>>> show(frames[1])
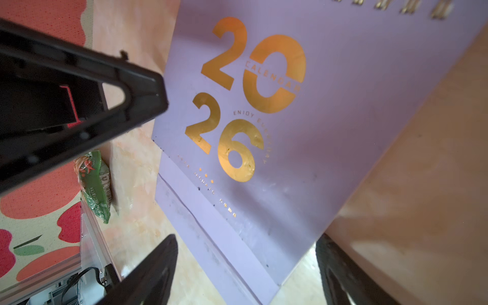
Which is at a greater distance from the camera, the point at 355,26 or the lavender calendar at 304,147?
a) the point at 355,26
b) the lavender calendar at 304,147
b
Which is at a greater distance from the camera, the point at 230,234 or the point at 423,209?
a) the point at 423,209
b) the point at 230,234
b
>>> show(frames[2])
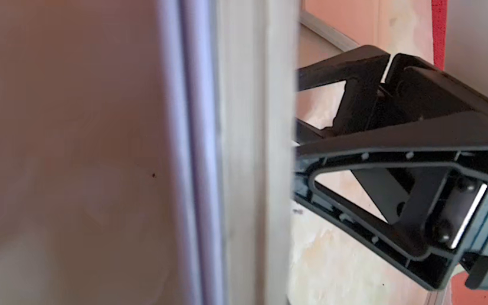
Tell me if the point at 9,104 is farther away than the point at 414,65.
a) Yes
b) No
b
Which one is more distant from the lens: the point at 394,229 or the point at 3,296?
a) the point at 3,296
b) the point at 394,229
b
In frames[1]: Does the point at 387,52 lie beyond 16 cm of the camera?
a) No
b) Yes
a
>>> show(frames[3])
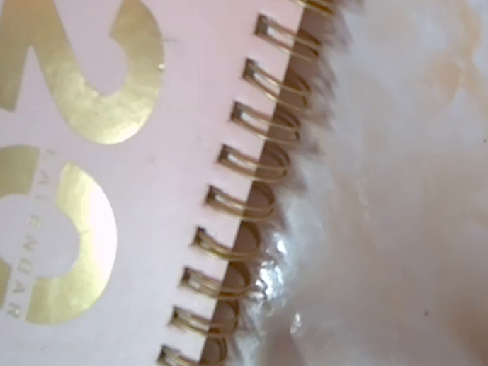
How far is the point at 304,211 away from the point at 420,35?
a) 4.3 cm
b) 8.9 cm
a
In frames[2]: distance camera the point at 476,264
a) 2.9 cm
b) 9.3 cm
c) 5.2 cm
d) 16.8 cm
d
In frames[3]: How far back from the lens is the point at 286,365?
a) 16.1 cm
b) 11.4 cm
b
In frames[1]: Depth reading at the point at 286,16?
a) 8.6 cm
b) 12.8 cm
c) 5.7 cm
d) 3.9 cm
a
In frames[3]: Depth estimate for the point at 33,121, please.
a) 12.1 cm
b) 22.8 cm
a
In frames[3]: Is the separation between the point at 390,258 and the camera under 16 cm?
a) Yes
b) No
a
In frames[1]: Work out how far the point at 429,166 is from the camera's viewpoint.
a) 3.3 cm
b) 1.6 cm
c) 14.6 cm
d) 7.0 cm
d
